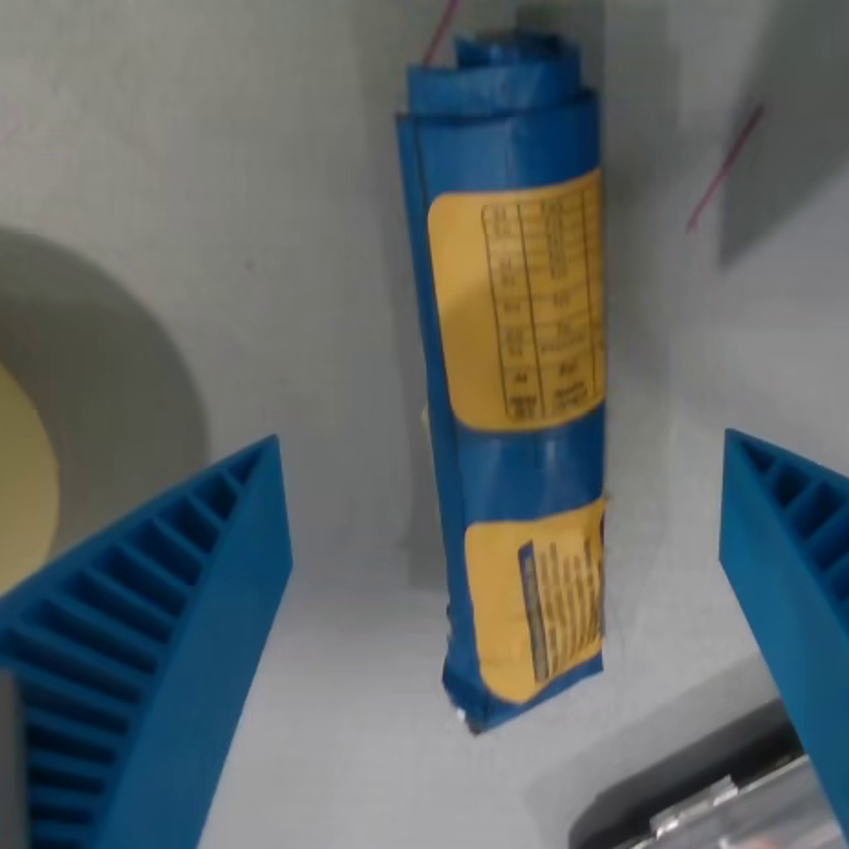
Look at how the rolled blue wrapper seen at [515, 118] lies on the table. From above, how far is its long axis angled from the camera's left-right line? 85°.
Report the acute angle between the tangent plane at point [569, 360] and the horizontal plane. 24°.
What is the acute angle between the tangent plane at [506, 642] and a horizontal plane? 4°.
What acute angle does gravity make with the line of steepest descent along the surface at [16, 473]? 1°.
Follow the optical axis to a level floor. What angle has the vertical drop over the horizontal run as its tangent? 66°.
